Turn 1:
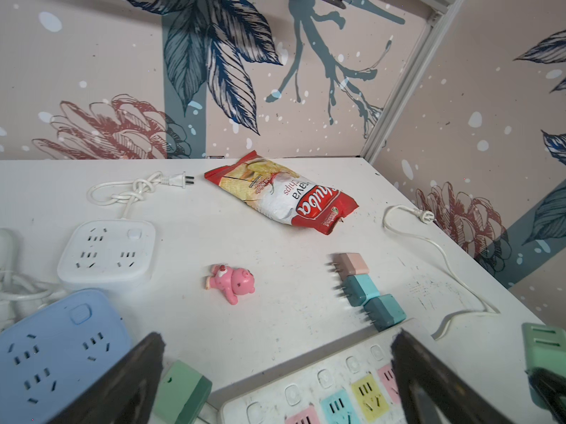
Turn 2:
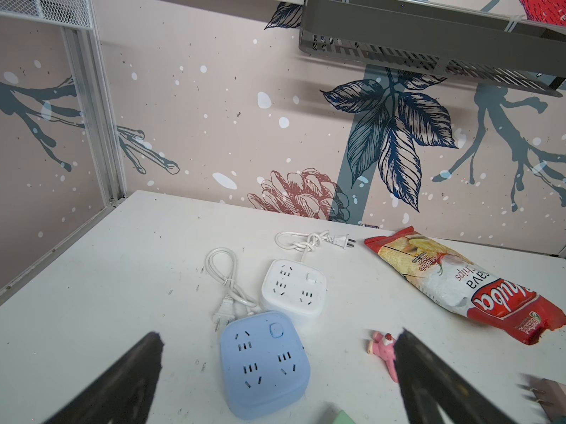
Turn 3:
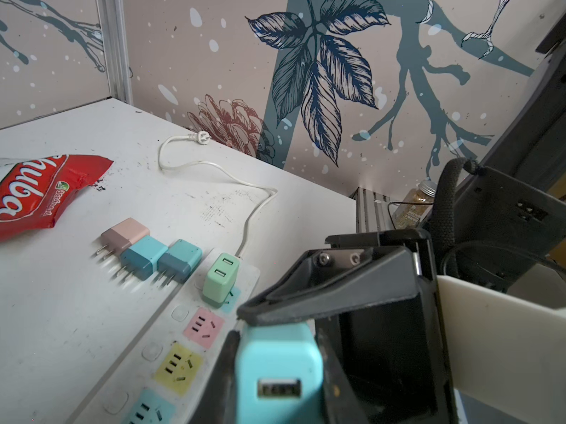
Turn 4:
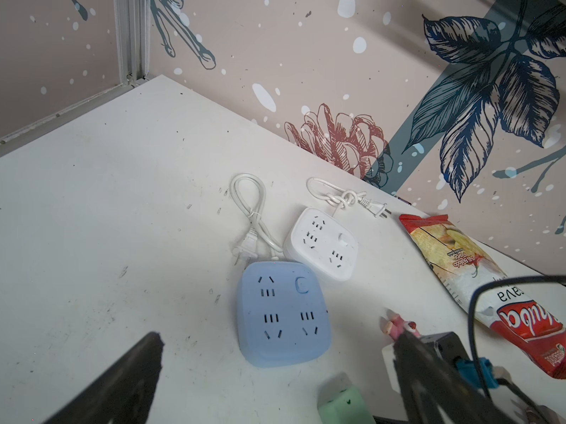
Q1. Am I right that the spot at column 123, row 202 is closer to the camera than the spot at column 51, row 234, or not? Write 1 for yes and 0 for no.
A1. 0

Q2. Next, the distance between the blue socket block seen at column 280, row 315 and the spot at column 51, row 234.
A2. 24.5cm

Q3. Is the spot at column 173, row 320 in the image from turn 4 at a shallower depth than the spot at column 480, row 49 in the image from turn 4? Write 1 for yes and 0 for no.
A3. 1

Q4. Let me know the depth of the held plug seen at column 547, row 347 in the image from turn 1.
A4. 18.5cm

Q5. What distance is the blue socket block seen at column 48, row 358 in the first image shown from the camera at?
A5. 21.3cm

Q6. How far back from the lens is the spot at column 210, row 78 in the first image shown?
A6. 48.9cm

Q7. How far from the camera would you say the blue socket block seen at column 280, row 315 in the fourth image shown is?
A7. 24.9cm

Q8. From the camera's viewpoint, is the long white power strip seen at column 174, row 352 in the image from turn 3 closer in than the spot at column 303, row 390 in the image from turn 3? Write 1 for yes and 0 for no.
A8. 0

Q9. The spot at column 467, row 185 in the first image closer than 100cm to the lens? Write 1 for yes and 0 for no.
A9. 1

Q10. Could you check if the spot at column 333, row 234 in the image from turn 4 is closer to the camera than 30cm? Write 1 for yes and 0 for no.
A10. 0

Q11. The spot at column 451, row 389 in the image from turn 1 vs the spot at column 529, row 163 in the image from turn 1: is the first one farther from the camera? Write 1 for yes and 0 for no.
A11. 0

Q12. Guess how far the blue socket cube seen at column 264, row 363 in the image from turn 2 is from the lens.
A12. 27.9cm

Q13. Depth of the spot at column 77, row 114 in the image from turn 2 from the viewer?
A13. 47.1cm

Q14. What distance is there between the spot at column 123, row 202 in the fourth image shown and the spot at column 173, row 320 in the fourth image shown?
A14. 15.0cm

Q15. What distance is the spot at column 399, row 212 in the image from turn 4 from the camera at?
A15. 52.2cm

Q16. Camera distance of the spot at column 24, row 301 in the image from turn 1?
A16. 26.1cm

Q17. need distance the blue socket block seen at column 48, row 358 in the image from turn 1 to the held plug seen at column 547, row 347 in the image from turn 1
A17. 41.1cm

